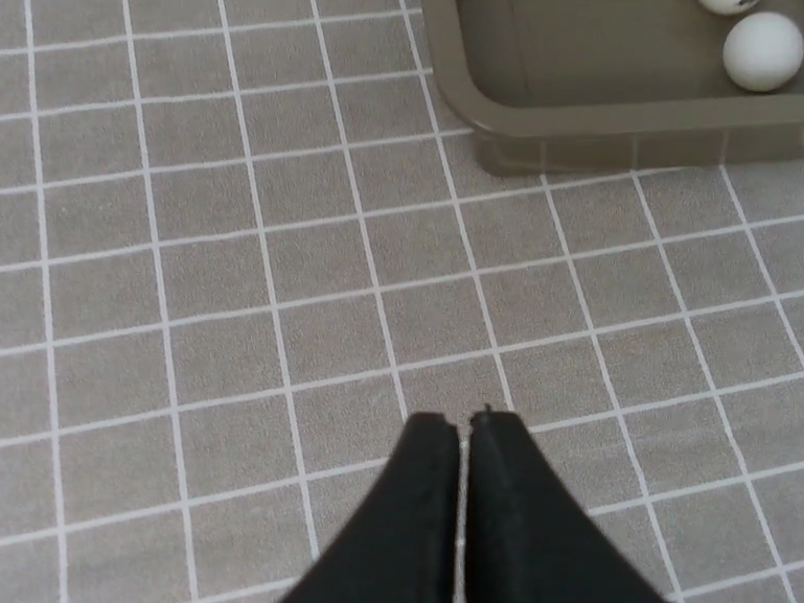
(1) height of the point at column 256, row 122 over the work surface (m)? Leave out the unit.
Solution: 0.000
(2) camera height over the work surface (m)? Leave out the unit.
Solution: 0.402
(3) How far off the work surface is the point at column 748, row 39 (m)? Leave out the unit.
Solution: 0.033
